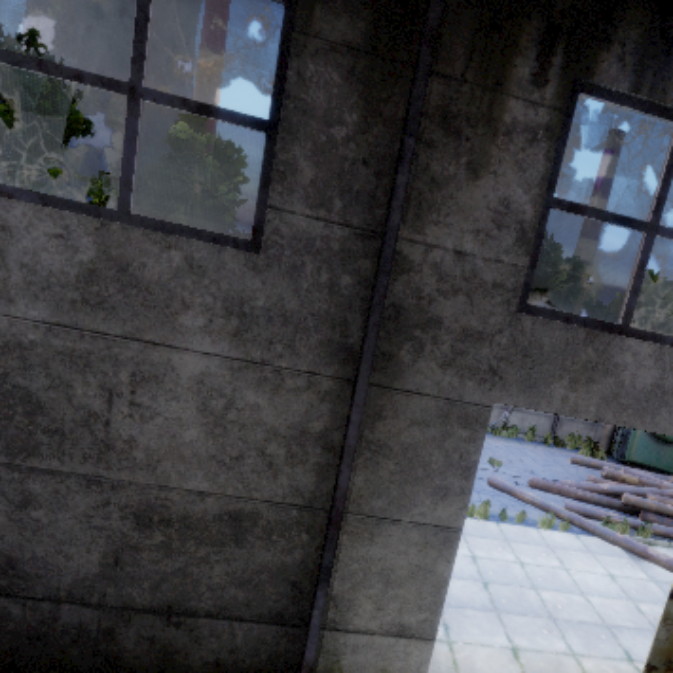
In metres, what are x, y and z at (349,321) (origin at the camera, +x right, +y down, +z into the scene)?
(0.16, -0.12, 5.74)

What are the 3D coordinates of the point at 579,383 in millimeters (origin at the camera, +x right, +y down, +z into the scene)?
(2437, 465, 5768)

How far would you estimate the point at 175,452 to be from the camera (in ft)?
19.4

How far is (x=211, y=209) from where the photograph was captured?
24463mm

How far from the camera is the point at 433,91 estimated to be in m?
5.51

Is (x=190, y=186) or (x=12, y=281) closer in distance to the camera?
(x=12, y=281)

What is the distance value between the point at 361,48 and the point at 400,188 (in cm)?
118

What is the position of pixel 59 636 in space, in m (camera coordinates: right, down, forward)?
(-2.68, 2.97, 6.14)

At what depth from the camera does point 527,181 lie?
5.57m

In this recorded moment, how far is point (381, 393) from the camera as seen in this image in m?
5.81

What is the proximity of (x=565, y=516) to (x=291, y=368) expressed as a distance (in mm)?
10784

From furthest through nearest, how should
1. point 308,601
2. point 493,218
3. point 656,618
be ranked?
1. point 656,618
2. point 308,601
3. point 493,218

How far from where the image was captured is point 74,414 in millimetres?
5887

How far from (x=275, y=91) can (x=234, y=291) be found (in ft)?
5.54

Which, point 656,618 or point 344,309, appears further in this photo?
point 656,618

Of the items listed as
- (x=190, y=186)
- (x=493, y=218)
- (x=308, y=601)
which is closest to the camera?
(x=493, y=218)

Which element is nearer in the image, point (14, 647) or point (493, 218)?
point (493, 218)

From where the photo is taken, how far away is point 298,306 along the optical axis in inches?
226

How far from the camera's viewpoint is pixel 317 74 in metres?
5.52

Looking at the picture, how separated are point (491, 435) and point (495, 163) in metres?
17.7

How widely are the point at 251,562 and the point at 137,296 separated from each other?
107 inches

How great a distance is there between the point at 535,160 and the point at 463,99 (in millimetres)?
817

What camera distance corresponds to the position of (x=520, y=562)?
11271 mm
